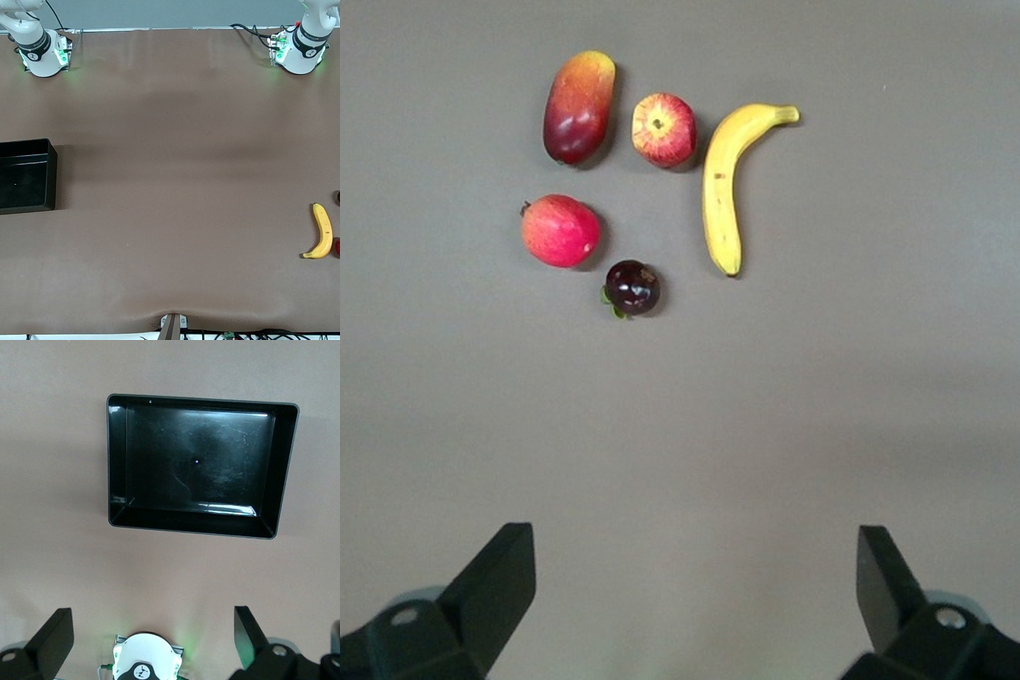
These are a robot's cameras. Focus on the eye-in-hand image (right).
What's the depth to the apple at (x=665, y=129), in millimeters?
564
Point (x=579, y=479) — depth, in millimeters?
678
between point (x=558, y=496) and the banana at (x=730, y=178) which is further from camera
point (x=558, y=496)
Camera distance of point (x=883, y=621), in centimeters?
12.1
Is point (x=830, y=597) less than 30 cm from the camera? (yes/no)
No
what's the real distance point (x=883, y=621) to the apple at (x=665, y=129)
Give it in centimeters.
52.7
